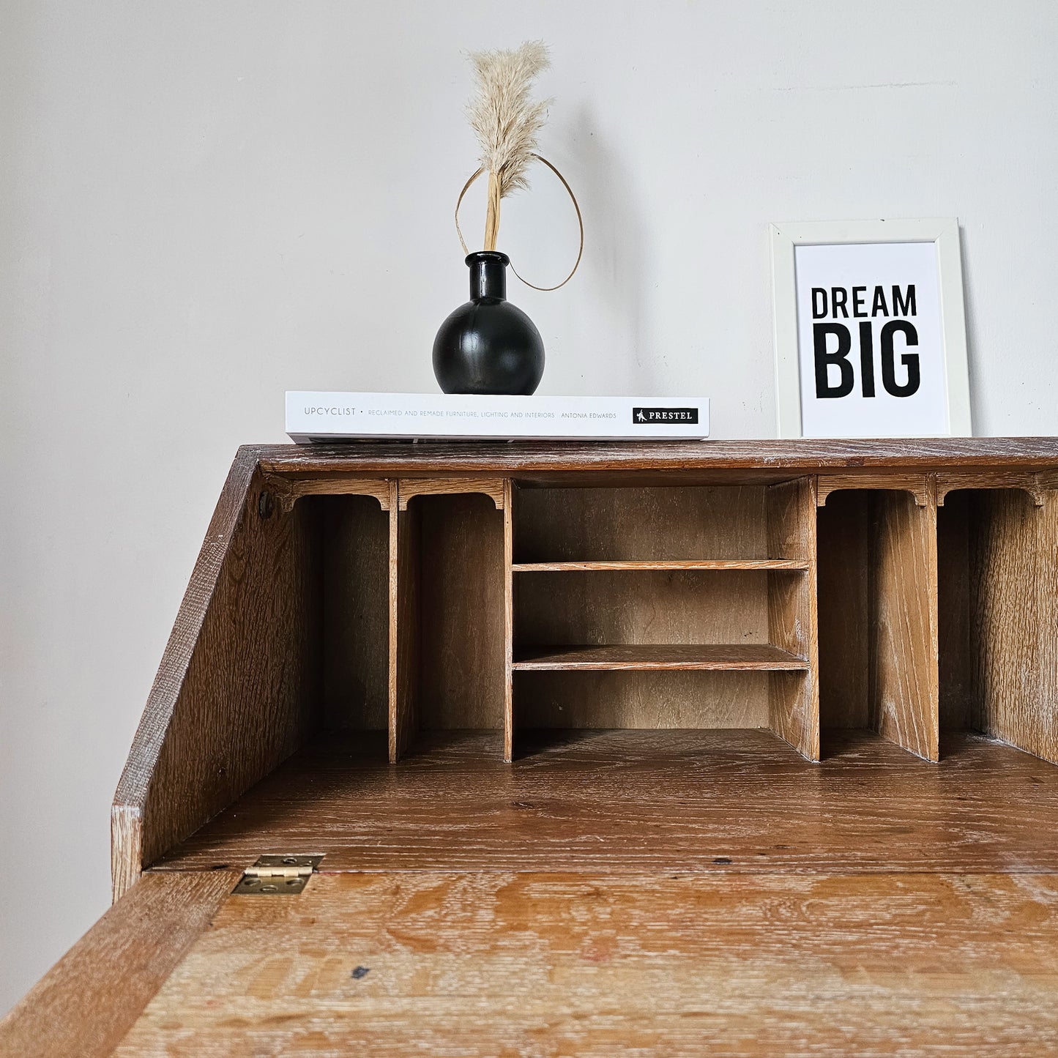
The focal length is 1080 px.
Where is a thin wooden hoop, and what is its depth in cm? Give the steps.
Position in the image: (570, 198)
Edges: (463, 184), (583, 254)
Size in the image = sqrt((583 - 463)**2 + (254 - 184)**2) = 139 px
Actual size ~ 10.3 cm
Depth = focal length * actual size / size in the image = 1080 * 10.3 / 139 = 80.0 cm
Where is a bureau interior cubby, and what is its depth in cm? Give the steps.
Position in the image: (665, 608)
Edges: (514, 606), (810, 608)
Size in the image = sqrt((810 - 514)**2 + (608 - 606)**2) = 296 px
Actual size ~ 21.8 cm
Depth = focal length * actual size / size in the image = 1080 * 21.8 / 296 = 79.5 cm
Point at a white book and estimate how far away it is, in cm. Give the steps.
Position in the image: (490, 416)
Edges: (287, 416), (706, 419)
Size in the image = sqrt((706 - 287)**2 + (419 - 416)**2) = 419 px
Actual size ~ 24.5 cm
Depth = focal length * actual size / size in the image = 1080 * 24.5 / 419 = 63.2 cm
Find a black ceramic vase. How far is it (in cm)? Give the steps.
Position in the image: (487, 337)
Edges: (485, 250), (489, 392)
Size in the image = sqrt((489 - 485)**2 + (392 - 250)**2) = 142 px
Actual size ~ 9.0 cm
Depth = focal length * actual size / size in the image = 1080 * 9.0 / 142 = 68.5 cm
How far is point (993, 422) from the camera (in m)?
0.79
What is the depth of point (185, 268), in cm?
80.8
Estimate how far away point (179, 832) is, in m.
0.55
